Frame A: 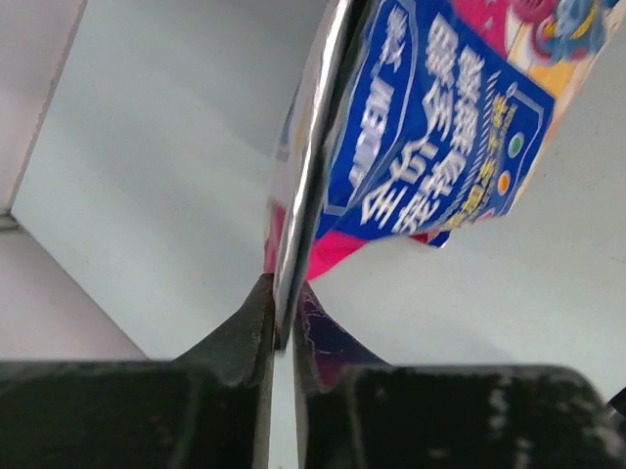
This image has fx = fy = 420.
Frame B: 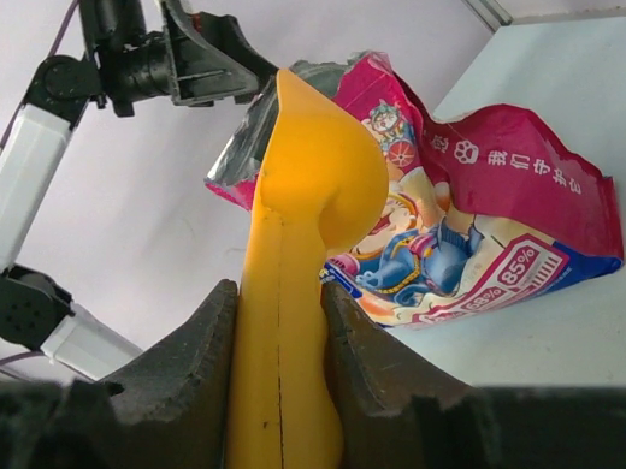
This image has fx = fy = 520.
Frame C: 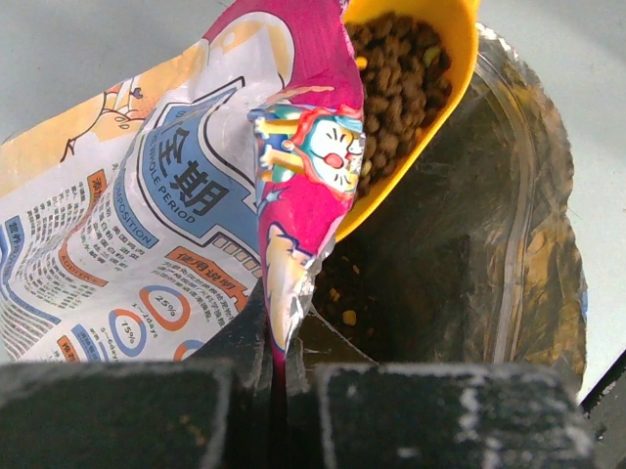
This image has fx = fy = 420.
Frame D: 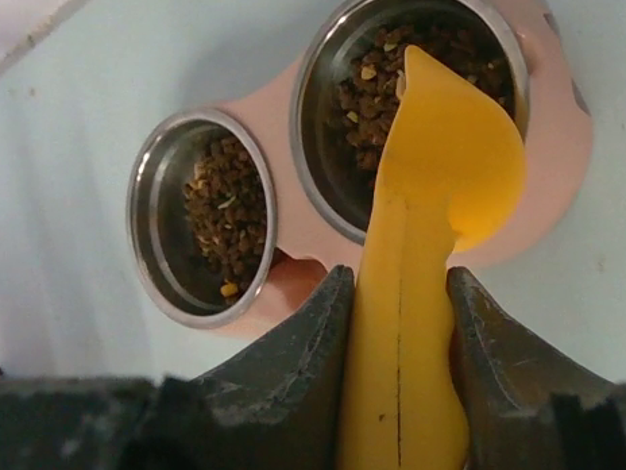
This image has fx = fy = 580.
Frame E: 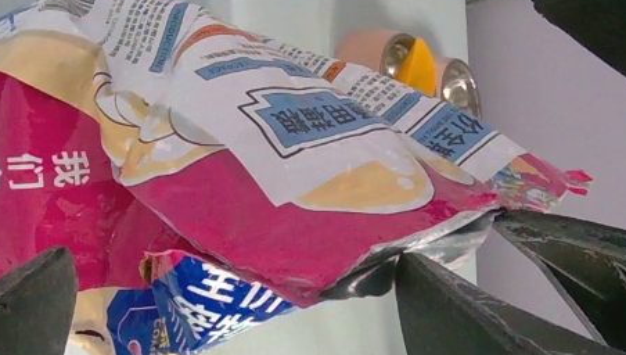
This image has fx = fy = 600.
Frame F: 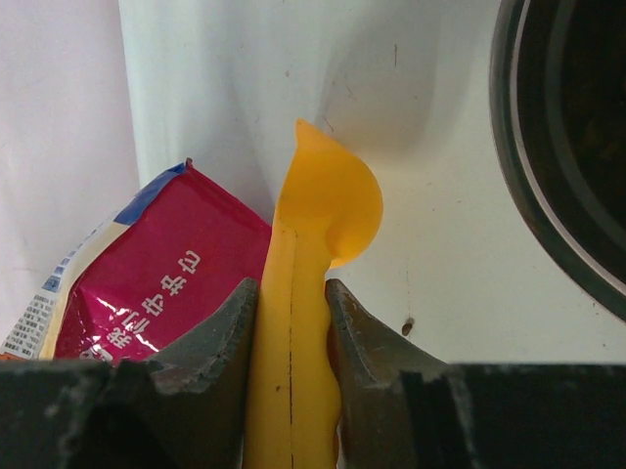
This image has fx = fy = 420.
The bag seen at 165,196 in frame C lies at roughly 148 mm from the camera.
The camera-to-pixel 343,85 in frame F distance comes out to 249 mm.
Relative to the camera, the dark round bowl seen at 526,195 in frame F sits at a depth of 117 mm.
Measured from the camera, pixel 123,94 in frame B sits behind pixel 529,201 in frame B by 104 mm.
